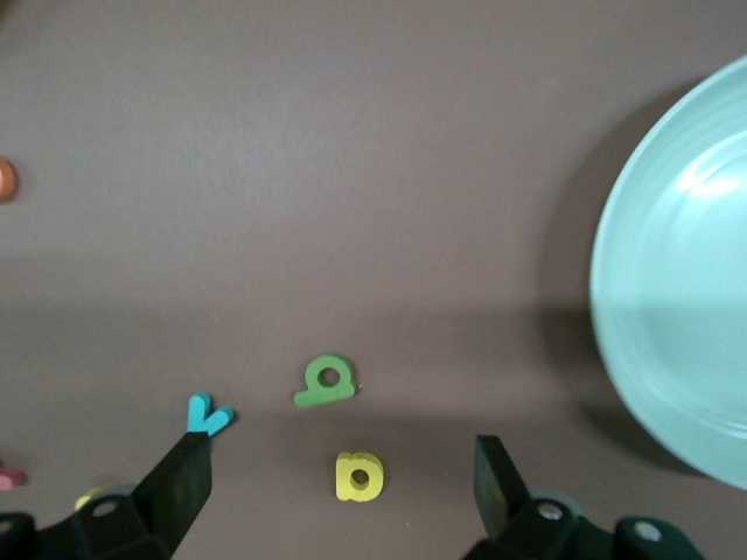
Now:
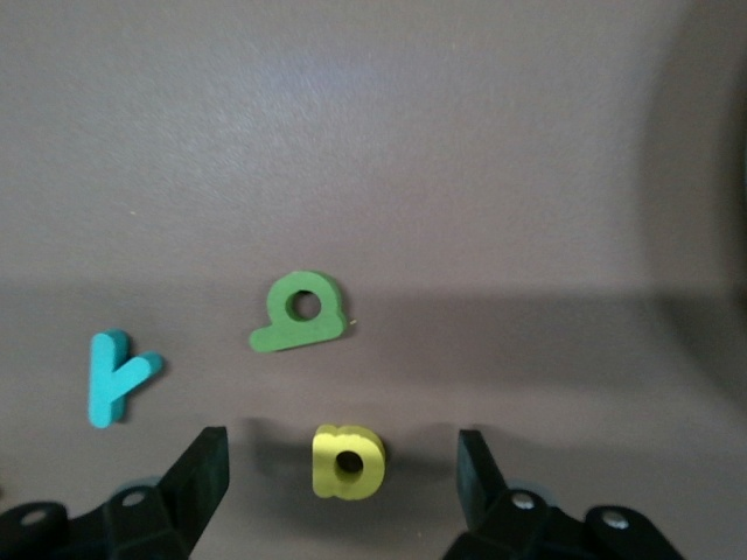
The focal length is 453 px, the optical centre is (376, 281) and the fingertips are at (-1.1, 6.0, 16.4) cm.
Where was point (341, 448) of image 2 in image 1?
[354, 467]
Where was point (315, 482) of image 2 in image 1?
[338, 490]
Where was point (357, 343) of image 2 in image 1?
[364, 399]
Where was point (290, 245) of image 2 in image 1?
[319, 337]
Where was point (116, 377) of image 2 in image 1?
[205, 424]
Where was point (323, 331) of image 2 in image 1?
[342, 393]
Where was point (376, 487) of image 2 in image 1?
[378, 492]
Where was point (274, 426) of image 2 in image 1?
[310, 454]
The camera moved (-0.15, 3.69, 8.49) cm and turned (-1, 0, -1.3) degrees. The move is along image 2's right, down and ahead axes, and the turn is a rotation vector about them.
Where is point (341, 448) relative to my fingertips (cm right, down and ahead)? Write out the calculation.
Same point in image 1: (354, 467)
Lens distortion: small, but the parallax is too slight for a reliable depth
Estimated depth ≈ 15.5 cm
Right of the camera = (x − centre x) × depth ÷ focal length = (341 − 376) × 15.5 ÷ 453 = -1.2 cm
Down from the camera = (y − centre y) × depth ÷ focal length = (448 − 281) × 15.5 ÷ 453 = 5.7 cm
From the fingertips = (right, down, depth) − fingertips = (-1.2, 5.7, 15.5) − (-1.1, 6.0, 16.4) = (-0.1, -0.3, -0.9) cm
Is that point where the fingertips would close? yes
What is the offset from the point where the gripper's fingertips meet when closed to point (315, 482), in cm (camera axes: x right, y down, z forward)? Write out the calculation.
Same point in image 1: (338, 490)
Lens distortion: small
Corrected for the turn = (338, 490) rotated by (1, 0, 1.3) degrees = (334, 480)
Disparity in x = 334 − 315 = 19 px
Pixels from centre = 334 − 376 = -42 px
Depth = (focal length × move right − pixels from centre × move ahead) ÷ disparity = (453 × (-0.15) − (-42) × 8.49) ÷ 19 = (-67.95 − (-356.58)) ÷ 19 = 288.63 ÷ 19 = 15.2 cm
Right of the camera = (x − centre x) × depth ÷ focal length = (315 − 376) × 15.2 ÷ 453 = -2.0 cm
Down from the camera = (y − centre y) × depth ÷ focal length = (482 − 281) × 15.2 ÷ 453 = 6.7 cm
From the fingertips = (right, down, depth) − fingertips = (-2.0, 6.7, 15.2) − (-1.1, 6.0, 16.4) = (-0.9, 0.7, -1.2) cm
Is that point where the fingertips would close? yes
